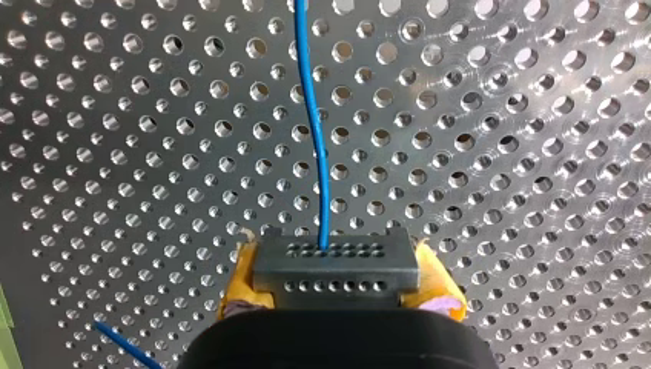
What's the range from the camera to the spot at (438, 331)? 0.084 m
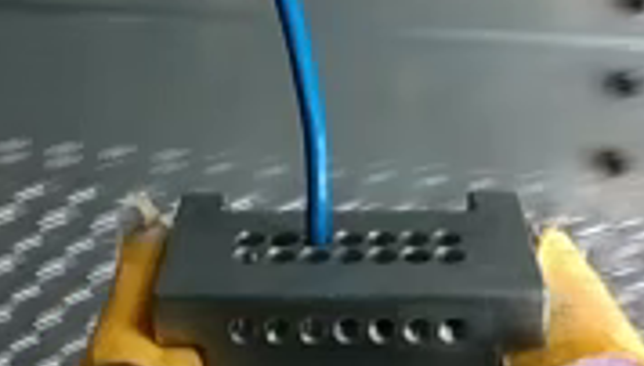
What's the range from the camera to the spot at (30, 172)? 0.415 m
